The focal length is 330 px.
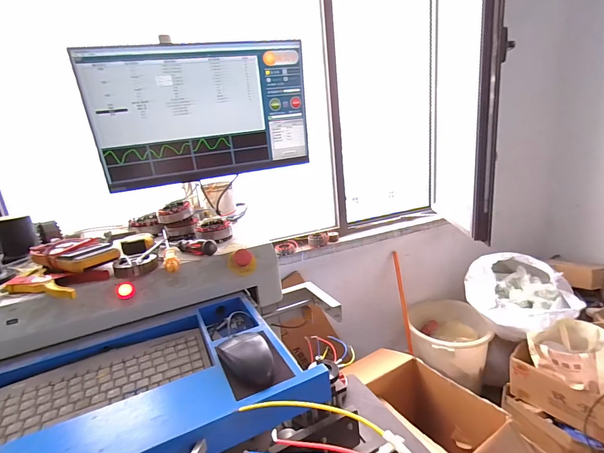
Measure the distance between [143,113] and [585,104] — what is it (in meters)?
2.176

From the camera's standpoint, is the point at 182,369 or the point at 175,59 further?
the point at 175,59

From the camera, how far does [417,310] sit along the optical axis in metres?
1.880

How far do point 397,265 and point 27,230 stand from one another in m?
1.464

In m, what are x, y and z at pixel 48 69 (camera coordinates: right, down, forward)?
(-1.028, -0.636, 1.355)

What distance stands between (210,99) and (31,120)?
41.47 inches

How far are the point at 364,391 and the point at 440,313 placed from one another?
44.06 inches

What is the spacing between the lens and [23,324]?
0.553 m

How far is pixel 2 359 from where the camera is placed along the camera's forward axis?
1.719ft

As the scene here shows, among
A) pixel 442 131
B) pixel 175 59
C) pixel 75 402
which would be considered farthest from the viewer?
pixel 442 131

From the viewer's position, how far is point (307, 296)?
80.4 cm

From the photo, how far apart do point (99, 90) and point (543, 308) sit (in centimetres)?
168.0

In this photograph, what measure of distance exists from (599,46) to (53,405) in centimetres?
249.7

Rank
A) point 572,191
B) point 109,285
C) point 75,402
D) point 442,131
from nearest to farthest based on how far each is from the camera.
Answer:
point 75,402 < point 109,285 < point 442,131 < point 572,191

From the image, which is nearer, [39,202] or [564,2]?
[39,202]

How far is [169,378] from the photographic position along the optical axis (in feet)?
1.612

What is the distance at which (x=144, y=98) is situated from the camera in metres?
0.709

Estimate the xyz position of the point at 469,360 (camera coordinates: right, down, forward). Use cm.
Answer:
(76.8, 61.4, 153.3)

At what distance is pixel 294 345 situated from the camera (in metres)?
1.645

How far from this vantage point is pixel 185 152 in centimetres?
77.5

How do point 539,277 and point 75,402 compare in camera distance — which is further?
point 539,277

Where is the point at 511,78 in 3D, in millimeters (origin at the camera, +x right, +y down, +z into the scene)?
(1286, -910, 2048)

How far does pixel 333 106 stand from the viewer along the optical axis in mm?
1556
